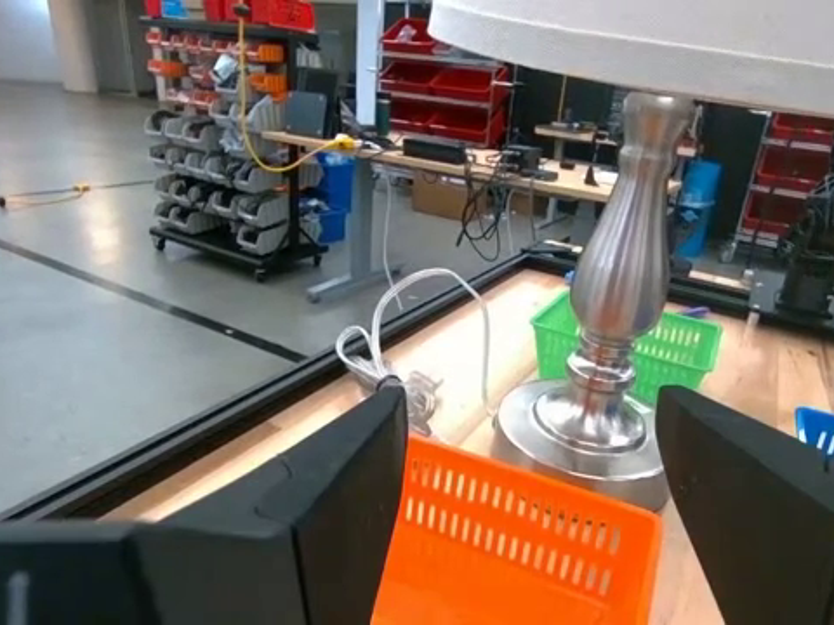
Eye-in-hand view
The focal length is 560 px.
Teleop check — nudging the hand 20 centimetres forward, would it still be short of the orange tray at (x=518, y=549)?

Nope.

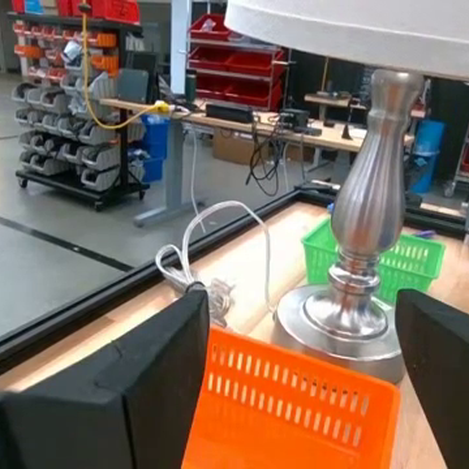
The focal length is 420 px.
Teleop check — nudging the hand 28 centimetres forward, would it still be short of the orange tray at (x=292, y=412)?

Nope.

